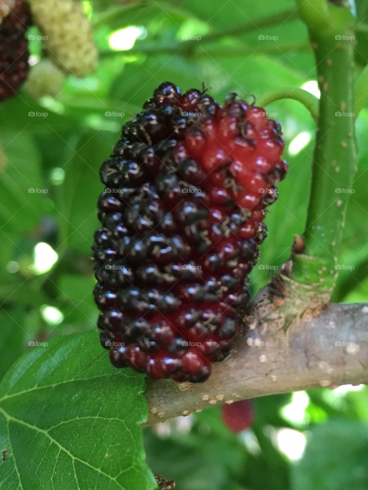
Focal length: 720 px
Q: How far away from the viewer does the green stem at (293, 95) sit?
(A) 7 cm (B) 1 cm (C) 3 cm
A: (A)
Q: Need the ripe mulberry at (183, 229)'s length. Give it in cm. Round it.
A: 3 cm
